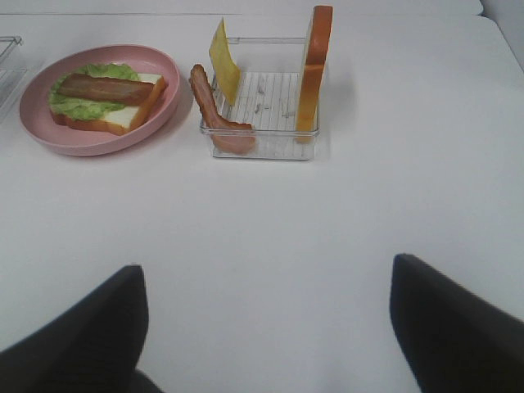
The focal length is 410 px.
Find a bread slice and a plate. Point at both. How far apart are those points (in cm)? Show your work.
Bread slice: pixel (319, 30), depth ~ 42.0 cm
Plate: pixel (68, 141), depth ~ 50.5 cm
Difference in the image plane ~ 31.4 cm
Depth difference = 50.5 - 42.0 = 8.5 cm
Straight-line distance = sqrt(difference in the image plane**2 + depth difference**2) = sqrt(31.4**2 + 8.5**2) = 32.5 cm
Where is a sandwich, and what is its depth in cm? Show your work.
Position in the image: (111, 98)
Opposite edges: (50, 89), (154, 104)
Size in pixels = sqrt((154 - 50)**2 + (104 - 89)**2) = 105 px
True size ~ 13.7 cm
Depth = focal length * true size / size in pixels = 410 * 13.7 / 105 = 53.5 cm
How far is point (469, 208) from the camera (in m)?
0.422
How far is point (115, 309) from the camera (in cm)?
9.6
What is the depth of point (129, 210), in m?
0.440
